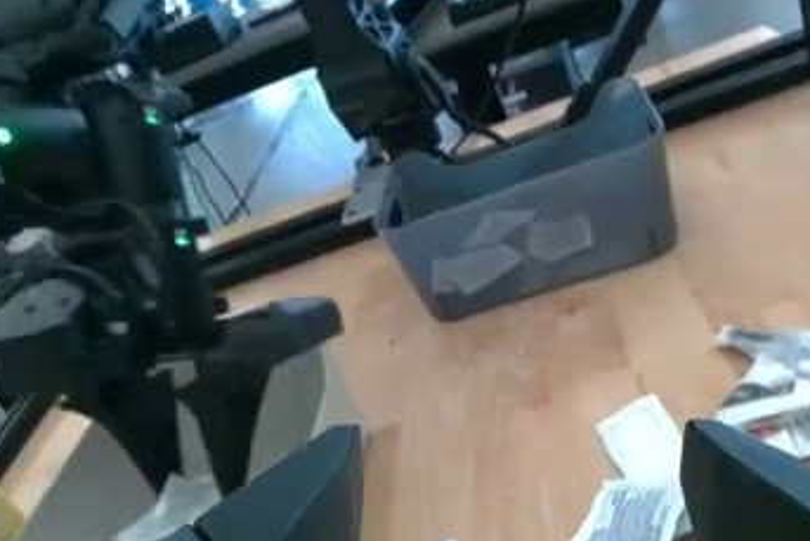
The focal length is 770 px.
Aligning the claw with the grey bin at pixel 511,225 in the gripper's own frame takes 3.0 cm to the right and 5.8 cm down.
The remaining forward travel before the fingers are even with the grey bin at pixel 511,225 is 38.1 cm.
